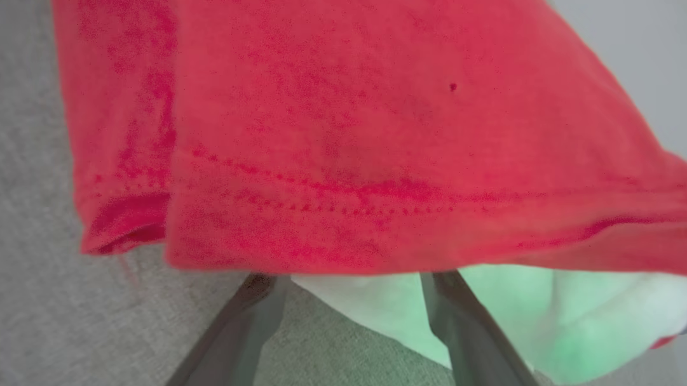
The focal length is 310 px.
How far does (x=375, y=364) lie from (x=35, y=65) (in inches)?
6.31

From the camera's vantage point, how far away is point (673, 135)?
276mm

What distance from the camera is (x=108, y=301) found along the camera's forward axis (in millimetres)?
99

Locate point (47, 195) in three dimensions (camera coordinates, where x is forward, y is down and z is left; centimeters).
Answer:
(9.4, 0.1, 8.9)

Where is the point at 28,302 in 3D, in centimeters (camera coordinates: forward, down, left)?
(9.3, 3.3, 9.5)

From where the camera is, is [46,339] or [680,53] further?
[680,53]

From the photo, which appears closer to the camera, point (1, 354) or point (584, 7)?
point (1, 354)

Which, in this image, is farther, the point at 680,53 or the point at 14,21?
the point at 680,53

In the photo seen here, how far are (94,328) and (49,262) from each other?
2.4cm

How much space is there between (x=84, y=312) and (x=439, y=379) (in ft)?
0.466

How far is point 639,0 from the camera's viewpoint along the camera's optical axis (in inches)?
9.67

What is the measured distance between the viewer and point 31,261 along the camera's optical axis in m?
0.093

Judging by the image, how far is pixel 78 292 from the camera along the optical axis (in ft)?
0.317

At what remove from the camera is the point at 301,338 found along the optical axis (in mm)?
120

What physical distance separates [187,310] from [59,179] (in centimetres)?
5.6

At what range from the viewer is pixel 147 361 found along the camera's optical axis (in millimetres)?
103

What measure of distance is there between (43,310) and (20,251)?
0.75 inches

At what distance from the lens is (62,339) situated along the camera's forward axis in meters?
0.096

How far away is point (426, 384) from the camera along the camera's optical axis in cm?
14.1

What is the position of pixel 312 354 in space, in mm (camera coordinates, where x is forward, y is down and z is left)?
(122, 63, 12)

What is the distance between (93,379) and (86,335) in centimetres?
1.5
